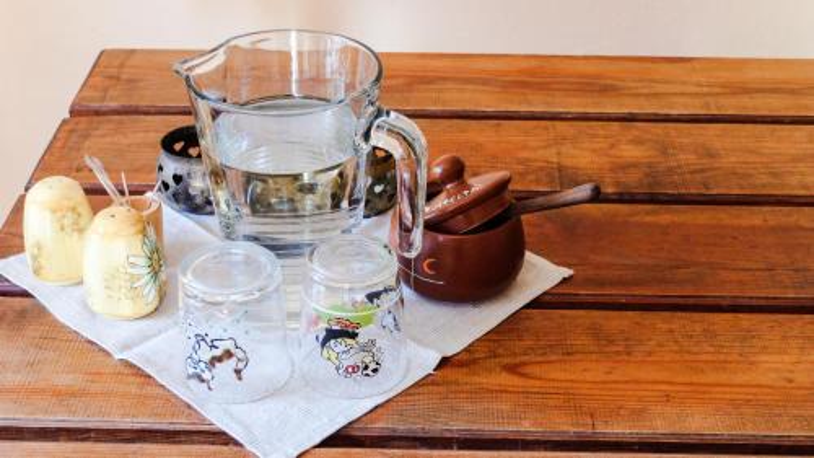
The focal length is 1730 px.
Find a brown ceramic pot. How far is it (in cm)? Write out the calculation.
Position in the image: (464, 261)
Opposite edges: (399, 274), (525, 251)
Span in pixels = √((525 − 399)² + (274 − 251)²) = 128 px
True span ≈ 10.0 cm
Depth = focal length × true span / span in pixels = 1730 × 10.0 / 128 = 135.2 cm
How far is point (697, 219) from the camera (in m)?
1.509
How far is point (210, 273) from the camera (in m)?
1.266
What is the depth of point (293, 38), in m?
1.428
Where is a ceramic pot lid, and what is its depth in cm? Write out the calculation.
Position in the image: (464, 196)
Opposite edges: (427, 206), (507, 188)
Span in pixels = √((507 − 427)² + (206 − 188)²) = 82 px
True span ≈ 6.4 cm
Depth = focal length × true span / span in pixels = 1730 × 6.4 / 82 = 135.0 cm
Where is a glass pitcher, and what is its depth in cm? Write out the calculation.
Position in the image: (298, 139)
Opposite edges: (201, 54), (419, 243)
Span in pixels = √((419 − 201)² + (243 − 54)²) = 289 px
True span ≈ 22.3 cm
Depth = focal length × true span / span in pixels = 1730 × 22.3 / 289 = 133.5 cm
